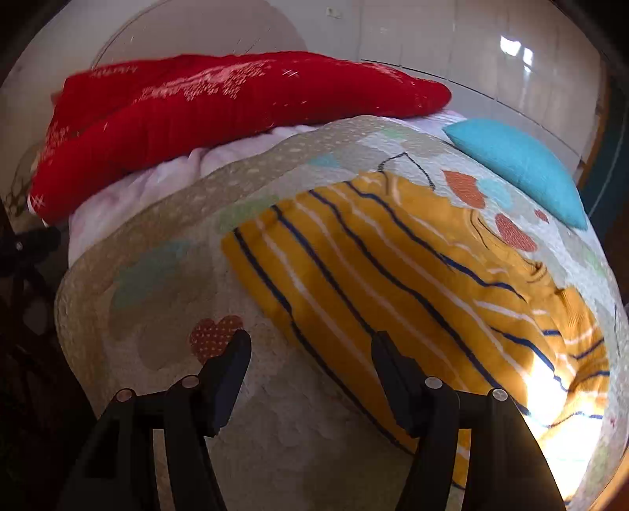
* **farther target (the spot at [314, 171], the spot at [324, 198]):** spot at [314, 171]
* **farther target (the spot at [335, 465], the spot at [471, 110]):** spot at [471, 110]
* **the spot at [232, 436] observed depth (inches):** 5
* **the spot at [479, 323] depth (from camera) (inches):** 5
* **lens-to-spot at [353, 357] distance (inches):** 5
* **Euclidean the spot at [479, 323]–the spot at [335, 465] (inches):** 5
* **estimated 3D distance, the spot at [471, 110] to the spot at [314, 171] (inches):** 76
